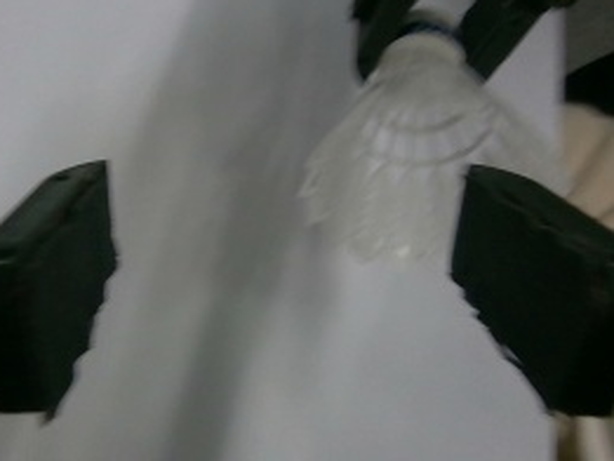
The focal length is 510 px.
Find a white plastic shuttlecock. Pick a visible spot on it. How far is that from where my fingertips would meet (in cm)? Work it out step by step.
Where the fingertips would meet: pixel (283, 188), depth ≈ 11.2 cm
White plastic shuttlecock: pixel (443, 114), depth ≈ 13.6 cm
Ahead = object depth - fingertip depth = 13.6 - 11.2 = 2.4 cm
Right of the fingertips ≈ 4.5 cm
Down from the fingertips ≈ -1.9 cm
Straight-line distance = √(ahead² + right² + down²) = √(2.4² + 4.5² + (-1.9)²) = 5.4 cm
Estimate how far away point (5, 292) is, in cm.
6.5
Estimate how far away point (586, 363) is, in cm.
6.8
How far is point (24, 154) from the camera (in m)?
0.233
